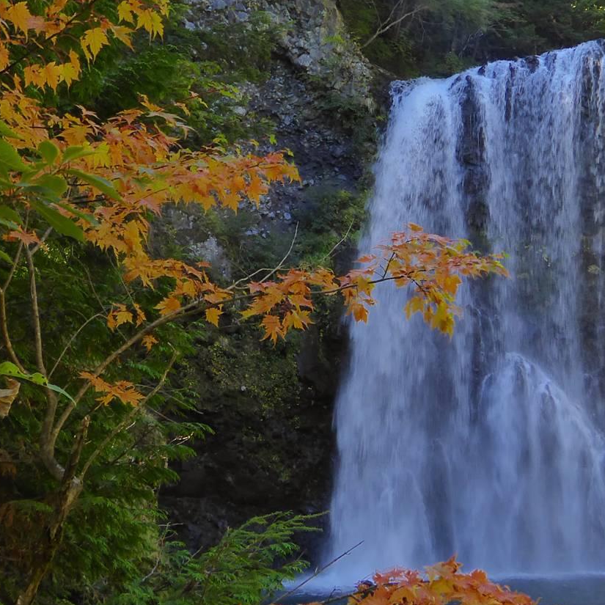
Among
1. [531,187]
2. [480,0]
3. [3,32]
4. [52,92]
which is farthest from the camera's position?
[480,0]

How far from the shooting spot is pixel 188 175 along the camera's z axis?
92.9 inches

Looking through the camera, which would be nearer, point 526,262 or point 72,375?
point 72,375

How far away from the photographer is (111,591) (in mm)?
3401

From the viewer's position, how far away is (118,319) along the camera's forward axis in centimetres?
297

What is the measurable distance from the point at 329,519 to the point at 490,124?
341 inches

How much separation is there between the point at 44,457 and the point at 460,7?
17.5 metres

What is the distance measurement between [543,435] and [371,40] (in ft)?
33.0

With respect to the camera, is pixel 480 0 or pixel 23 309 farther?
pixel 480 0

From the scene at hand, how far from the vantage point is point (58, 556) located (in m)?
2.58

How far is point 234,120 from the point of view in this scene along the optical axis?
305 inches

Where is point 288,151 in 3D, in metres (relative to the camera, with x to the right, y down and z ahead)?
(-0.07, -0.73, 3.32)

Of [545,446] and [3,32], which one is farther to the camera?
[545,446]

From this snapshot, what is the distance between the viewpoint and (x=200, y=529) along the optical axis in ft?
37.5

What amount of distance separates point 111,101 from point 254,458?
880cm

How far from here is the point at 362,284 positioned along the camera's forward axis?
8.17ft

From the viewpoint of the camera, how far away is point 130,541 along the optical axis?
2.80 m

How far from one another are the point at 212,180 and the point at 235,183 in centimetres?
22

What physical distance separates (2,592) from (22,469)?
459 millimetres

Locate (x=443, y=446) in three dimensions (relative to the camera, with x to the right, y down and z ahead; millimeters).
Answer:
(2561, 2619, 12274)

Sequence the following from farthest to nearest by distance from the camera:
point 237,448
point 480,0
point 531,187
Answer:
point 480,0 > point 531,187 > point 237,448

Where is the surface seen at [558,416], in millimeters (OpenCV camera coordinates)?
(4632, 2076, 12273)

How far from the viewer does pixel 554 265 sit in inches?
539
